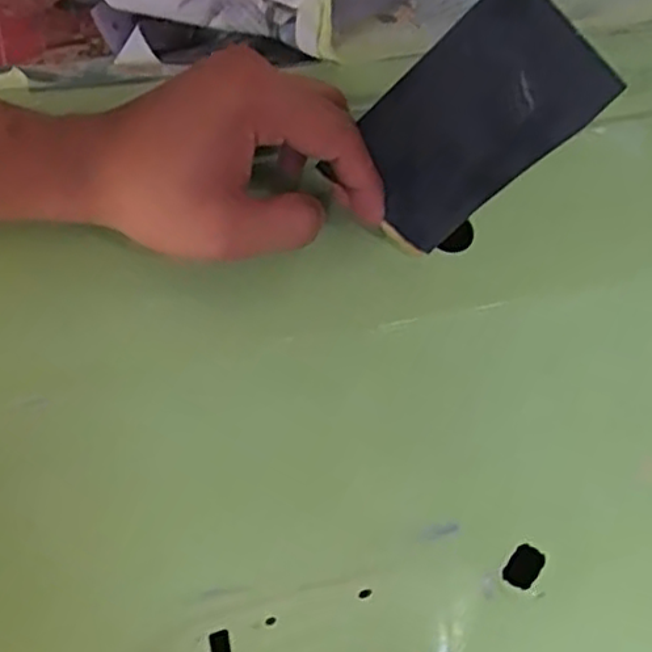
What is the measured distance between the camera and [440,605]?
420 mm

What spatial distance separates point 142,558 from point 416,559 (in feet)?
0.474

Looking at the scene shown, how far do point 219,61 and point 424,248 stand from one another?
13.0 centimetres

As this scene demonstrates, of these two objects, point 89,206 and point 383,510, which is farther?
point 383,510

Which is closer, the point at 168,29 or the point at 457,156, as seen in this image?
the point at 457,156

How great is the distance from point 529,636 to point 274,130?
301 mm

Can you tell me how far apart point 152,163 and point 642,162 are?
1.124ft

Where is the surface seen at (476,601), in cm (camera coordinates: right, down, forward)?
(8.0, 14.5, 42.5)

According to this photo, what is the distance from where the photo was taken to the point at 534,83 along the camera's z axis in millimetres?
331

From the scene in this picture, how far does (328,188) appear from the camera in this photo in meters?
0.389

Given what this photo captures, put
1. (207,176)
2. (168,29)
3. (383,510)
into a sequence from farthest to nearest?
(168,29) > (383,510) > (207,176)

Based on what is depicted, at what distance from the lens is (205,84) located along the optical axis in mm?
323

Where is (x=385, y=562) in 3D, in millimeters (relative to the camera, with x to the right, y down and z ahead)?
(30, 120, 411)

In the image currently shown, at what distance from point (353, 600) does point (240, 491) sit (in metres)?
0.080

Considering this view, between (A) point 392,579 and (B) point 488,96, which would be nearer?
(B) point 488,96

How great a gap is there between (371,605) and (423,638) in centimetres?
3.4

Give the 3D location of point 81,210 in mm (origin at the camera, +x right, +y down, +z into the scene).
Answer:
(-101, -48, 339)

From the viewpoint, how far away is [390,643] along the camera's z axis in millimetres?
419

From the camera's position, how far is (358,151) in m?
0.348

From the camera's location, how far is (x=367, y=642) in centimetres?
41.7

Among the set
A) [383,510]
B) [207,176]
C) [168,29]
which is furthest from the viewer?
[168,29]

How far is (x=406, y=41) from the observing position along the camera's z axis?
47.5 cm

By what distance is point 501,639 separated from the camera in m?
0.432
